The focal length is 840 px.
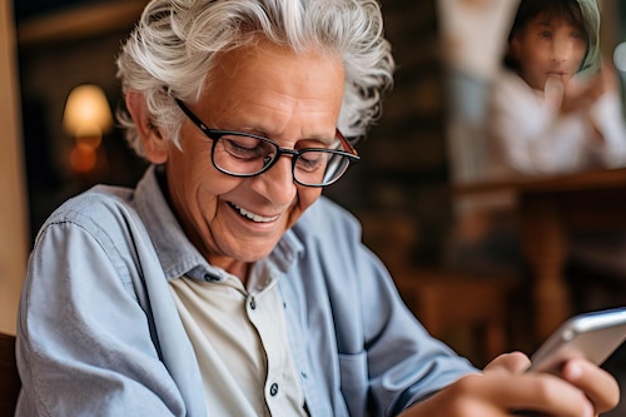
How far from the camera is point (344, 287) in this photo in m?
1.16

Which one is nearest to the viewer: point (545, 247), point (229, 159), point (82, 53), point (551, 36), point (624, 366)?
point (229, 159)

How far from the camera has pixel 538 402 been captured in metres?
0.62

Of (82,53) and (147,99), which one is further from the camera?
(82,53)

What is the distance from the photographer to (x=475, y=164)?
4119 mm

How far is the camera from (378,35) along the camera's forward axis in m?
1.11

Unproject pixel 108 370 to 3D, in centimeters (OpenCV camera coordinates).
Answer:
(-20, 16, 81)

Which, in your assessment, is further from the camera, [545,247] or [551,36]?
[545,247]

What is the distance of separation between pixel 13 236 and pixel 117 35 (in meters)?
4.03

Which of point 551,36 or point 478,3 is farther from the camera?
point 478,3

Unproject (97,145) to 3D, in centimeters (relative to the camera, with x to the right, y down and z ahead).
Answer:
(-146, -42, 563)

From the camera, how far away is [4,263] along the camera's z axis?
1906mm

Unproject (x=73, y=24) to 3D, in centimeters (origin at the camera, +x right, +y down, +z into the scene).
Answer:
(-167, -128, 580)

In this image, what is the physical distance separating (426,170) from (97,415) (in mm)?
4004

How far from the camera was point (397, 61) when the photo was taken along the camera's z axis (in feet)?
14.8

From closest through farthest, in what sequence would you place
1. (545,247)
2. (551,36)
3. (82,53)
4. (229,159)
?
(229,159)
(551,36)
(545,247)
(82,53)

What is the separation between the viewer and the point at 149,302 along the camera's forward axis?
0.93 m

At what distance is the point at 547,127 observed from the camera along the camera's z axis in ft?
11.3

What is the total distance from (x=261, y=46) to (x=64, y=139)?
18.4ft

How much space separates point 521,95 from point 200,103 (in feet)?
8.83

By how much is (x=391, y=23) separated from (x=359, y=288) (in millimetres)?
3764

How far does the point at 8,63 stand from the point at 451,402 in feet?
5.32

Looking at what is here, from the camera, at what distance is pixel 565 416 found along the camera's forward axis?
64cm
